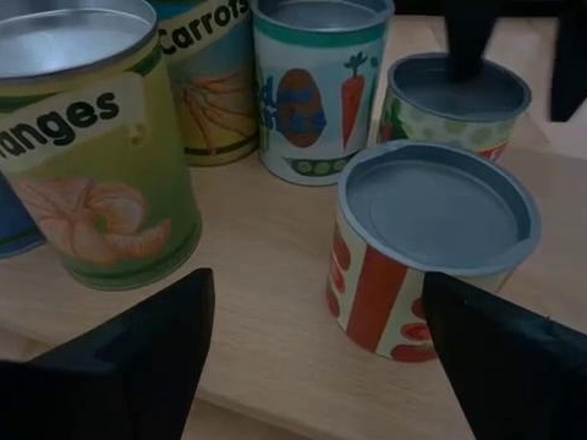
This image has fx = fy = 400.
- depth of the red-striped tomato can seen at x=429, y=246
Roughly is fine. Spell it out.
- twelve centimetres
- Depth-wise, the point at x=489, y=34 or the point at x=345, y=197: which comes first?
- the point at x=345, y=197
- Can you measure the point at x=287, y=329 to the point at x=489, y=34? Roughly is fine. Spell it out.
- sixteen centimetres
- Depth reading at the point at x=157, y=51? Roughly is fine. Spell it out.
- thirteen centimetres
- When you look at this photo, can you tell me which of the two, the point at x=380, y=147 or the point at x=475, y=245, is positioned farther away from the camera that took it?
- the point at x=380, y=147
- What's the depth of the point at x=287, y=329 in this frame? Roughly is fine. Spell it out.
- sixteen centimetres
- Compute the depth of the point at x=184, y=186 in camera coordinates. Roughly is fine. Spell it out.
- sixteen centimetres
